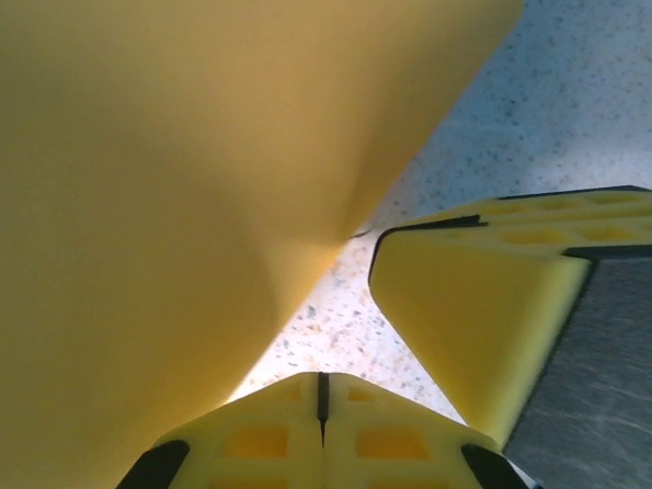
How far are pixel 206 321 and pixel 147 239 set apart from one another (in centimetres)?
2.5

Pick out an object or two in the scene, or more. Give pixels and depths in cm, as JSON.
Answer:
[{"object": "paper", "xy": [155, 196], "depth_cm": 8.0}]

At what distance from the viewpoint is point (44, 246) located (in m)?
0.071

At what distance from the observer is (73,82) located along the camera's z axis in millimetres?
67

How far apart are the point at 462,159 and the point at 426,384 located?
87 millimetres

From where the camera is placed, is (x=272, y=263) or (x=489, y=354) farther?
(x=272, y=263)

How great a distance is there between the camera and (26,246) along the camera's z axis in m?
0.069

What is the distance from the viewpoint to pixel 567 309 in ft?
0.206

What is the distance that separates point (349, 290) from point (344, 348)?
0.020 meters

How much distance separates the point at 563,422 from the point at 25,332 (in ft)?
0.299

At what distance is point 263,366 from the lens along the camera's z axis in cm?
11.1

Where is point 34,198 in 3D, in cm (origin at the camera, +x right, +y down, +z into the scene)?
(-4.7, -0.7, 6.8)

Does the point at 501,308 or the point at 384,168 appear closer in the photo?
the point at 501,308

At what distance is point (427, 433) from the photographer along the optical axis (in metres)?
0.066

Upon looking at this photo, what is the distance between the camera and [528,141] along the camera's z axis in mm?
158

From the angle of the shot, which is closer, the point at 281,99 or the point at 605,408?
the point at 605,408

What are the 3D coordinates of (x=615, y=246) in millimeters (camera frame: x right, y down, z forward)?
(43, 0, 63)

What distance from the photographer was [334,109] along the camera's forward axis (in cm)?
10.0
